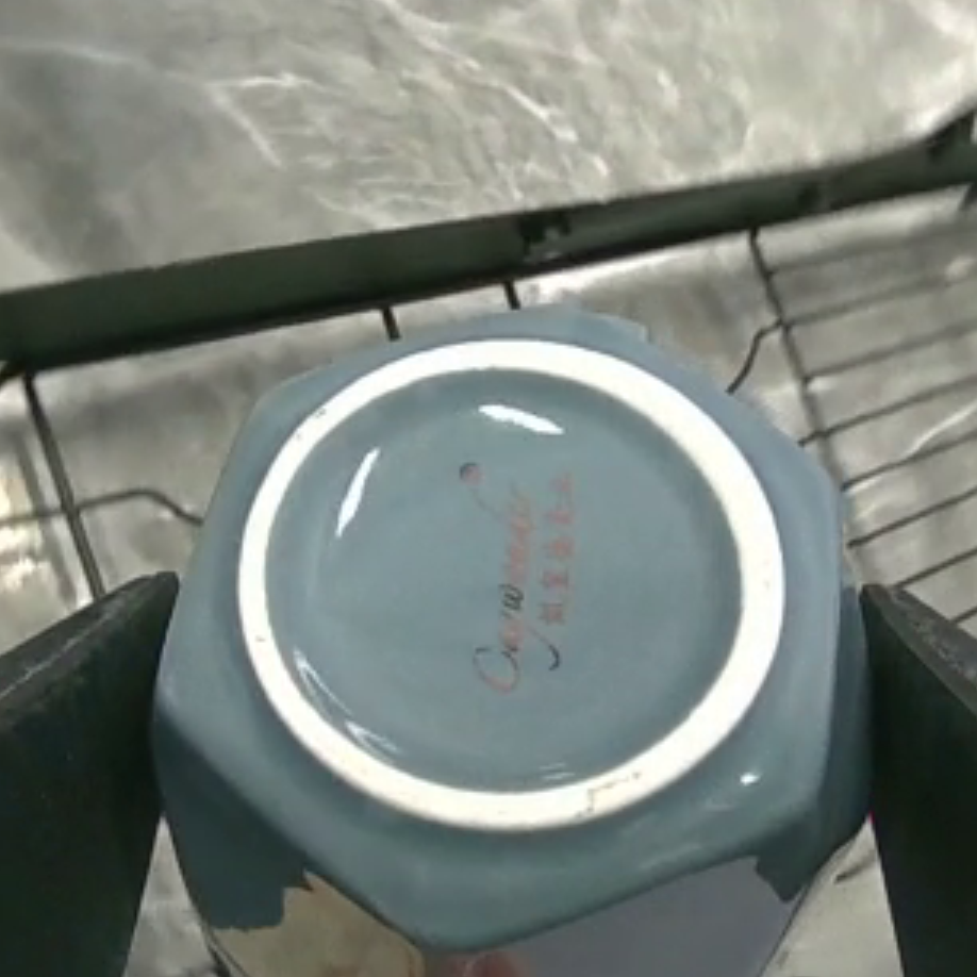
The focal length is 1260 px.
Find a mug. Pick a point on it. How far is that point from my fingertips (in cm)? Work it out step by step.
Where the fingertips would meet: at (516, 615), depth ≈ 14.9 cm
Mug: at (512, 729), depth ≈ 10.3 cm
Forward = object depth - fingertip depth = 10.3 - 14.9 = -4.6 cm
Right of the fingertips ≈ 0.1 cm
Down from the fingertips ≈ 0.4 cm
Straight-line distance = √(forward² + right² + down²) = √((-4.6)² + 0.1² + 0.4²) = 4.6 cm
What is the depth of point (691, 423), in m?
0.121
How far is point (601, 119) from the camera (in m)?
0.405
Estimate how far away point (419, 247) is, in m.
0.288
